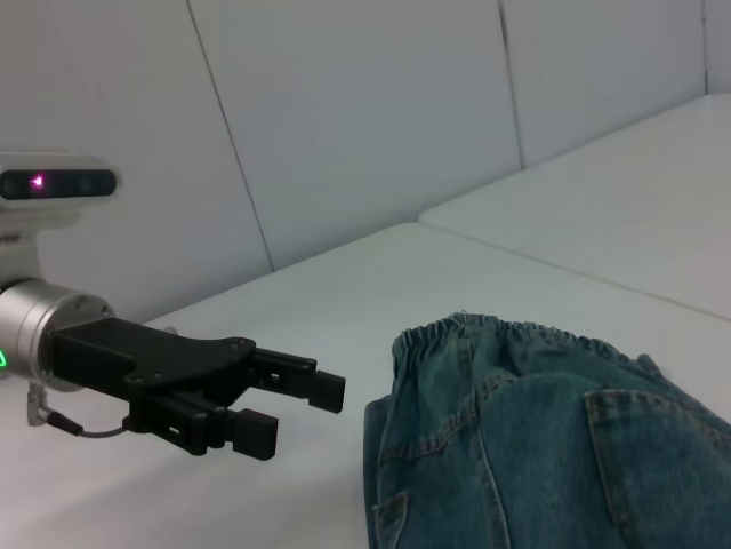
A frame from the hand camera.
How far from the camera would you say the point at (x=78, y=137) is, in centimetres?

73.8 centimetres, roughly.

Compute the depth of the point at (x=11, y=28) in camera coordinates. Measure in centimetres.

67.8 centimetres.

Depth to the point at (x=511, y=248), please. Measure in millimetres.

Estimated at 743 millimetres.

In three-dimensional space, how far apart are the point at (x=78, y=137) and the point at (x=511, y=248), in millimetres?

It comes to 474 millimetres.

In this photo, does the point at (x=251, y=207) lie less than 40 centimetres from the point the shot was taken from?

no

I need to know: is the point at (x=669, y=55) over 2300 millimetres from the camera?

no

